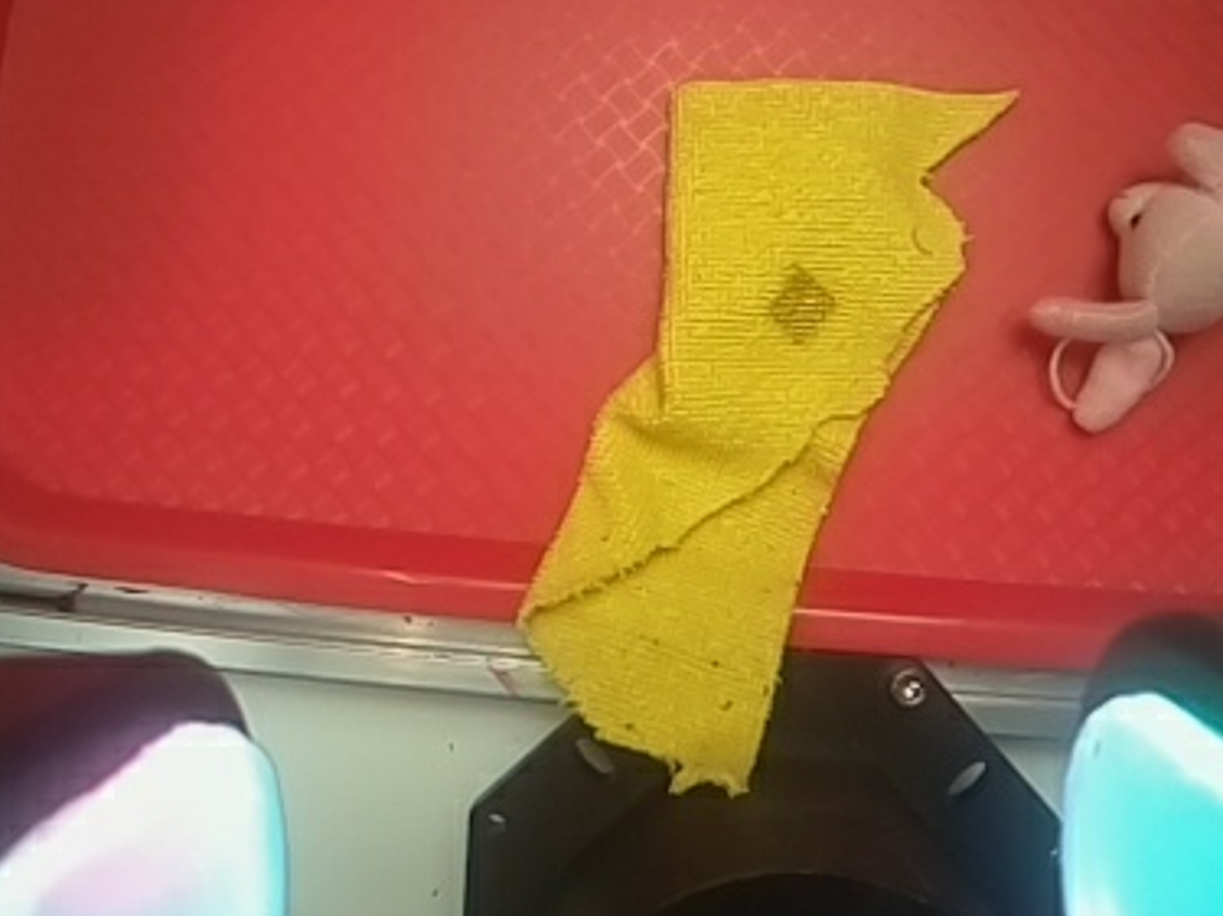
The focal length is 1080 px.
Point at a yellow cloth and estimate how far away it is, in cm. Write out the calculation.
Position in the image: (768, 402)
Edges: (650, 755), (848, 83)
Apparent span = √((848 − 650)² + (755 − 83)²) = 701 px
Actual span ≈ 18.0 cm
Depth = focal length × actual span ÷ apparent span = 1080 × 18.0 ÷ 701 = 27.7 cm
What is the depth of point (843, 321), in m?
0.276
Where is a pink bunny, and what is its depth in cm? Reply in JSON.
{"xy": [1211, 249], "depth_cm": 26.2}
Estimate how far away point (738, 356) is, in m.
0.273
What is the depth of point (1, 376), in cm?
29.1
